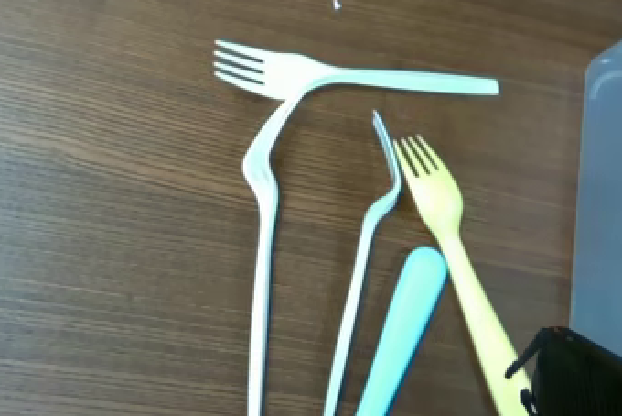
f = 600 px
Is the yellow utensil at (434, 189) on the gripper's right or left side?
right

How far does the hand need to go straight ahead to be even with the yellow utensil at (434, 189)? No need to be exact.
20 centimeters

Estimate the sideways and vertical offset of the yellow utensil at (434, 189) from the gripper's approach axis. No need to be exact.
right by 9 centimeters and down by 9 centimeters

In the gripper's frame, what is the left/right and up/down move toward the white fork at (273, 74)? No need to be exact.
right by 1 centimeter and down by 4 centimeters

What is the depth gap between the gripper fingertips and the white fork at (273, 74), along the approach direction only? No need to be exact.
24 centimeters

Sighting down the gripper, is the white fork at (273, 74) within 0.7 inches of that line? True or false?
false

